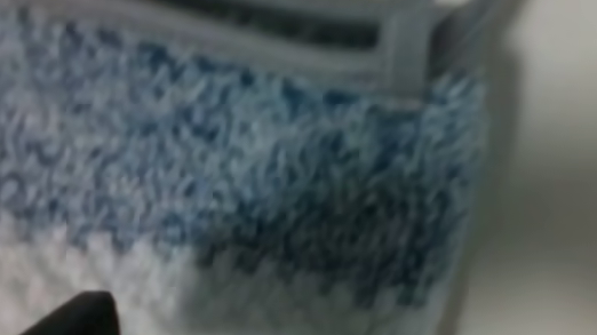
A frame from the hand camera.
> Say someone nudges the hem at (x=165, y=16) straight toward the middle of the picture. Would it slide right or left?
Right.
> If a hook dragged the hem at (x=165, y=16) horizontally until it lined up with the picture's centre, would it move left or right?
Right.
